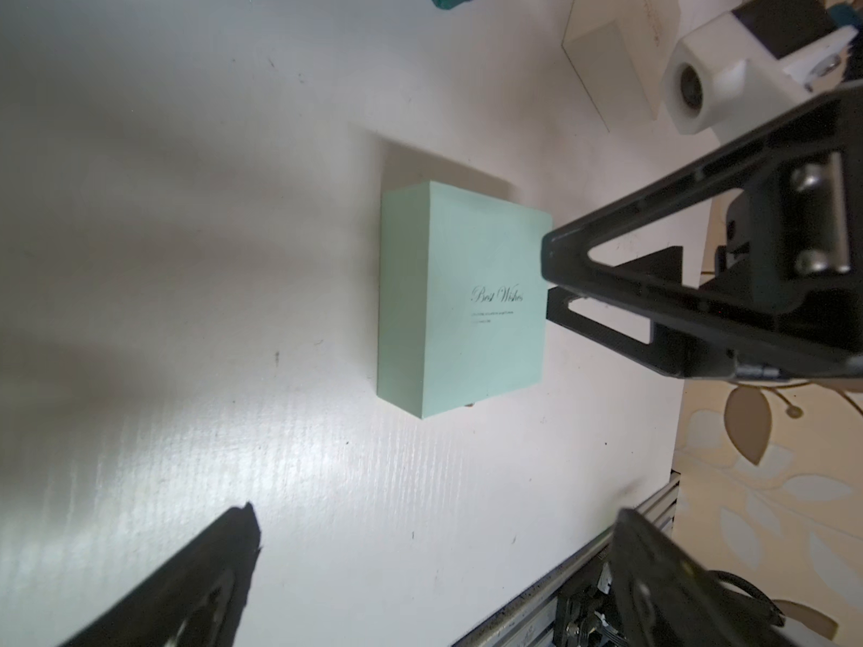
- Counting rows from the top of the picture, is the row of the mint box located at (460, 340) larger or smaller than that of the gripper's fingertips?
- smaller
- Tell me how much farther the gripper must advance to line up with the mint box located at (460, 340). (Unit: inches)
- about 3.3 in
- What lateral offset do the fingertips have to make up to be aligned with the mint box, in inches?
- 0.5 in right
